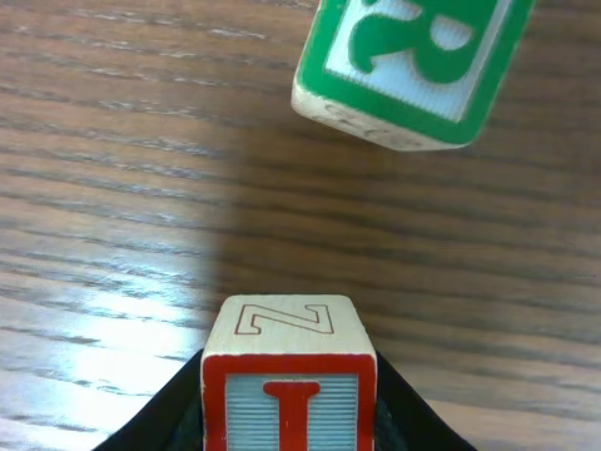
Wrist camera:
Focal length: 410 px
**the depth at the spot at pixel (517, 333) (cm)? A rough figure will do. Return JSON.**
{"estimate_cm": 10}

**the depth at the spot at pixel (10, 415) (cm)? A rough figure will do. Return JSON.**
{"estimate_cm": 10}

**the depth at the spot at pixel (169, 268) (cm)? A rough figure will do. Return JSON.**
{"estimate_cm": 10}

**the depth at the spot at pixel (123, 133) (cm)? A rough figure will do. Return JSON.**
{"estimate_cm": 9}

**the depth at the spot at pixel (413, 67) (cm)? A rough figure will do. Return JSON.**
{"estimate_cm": 6}

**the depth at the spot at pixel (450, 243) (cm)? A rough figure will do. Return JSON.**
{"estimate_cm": 10}

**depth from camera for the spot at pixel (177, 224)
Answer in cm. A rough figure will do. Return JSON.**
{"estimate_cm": 9}

